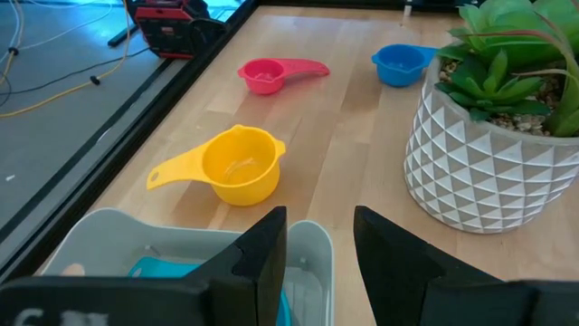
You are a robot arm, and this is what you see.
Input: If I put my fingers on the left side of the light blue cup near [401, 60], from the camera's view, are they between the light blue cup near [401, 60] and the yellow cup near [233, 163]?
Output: Yes
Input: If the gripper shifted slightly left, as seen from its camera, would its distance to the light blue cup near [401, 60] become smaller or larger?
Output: Larger
